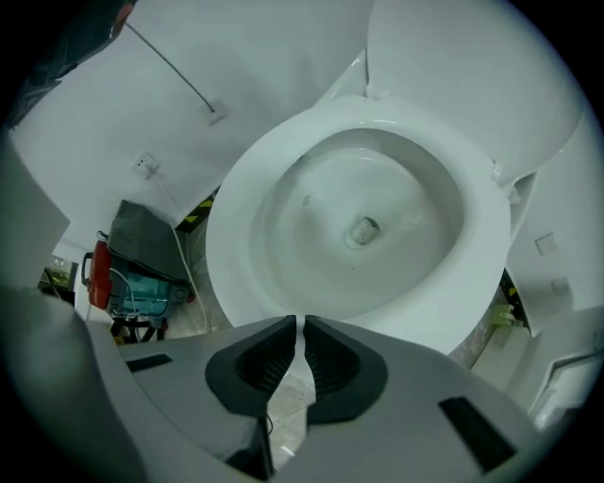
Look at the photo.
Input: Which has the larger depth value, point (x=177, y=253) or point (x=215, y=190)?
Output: Given point (x=177, y=253) and point (x=215, y=190), the farther one from the lens is point (x=215, y=190).
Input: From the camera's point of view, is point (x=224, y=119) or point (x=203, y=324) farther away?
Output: When point (x=203, y=324) and point (x=224, y=119) are compared by camera distance, the farther is point (x=203, y=324).
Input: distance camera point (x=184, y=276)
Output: The z-distance from the camera to point (x=184, y=276) is 48.0 centimeters.
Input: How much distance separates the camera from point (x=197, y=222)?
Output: The camera is separated from point (x=197, y=222) by 62.9 centimeters.
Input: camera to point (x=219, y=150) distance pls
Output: In camera coordinates, point (x=219, y=150) has a depth of 49.5 centimeters.
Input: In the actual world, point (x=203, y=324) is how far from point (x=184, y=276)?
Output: The estimated distance from point (x=184, y=276) to point (x=203, y=324) is 22.7 centimeters.
